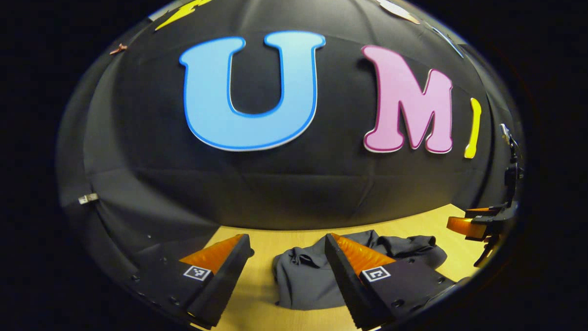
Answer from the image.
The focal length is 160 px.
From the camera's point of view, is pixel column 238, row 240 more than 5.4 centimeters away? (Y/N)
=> Y
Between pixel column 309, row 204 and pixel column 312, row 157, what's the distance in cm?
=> 16 centimeters
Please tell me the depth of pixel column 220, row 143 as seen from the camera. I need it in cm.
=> 32 centimeters
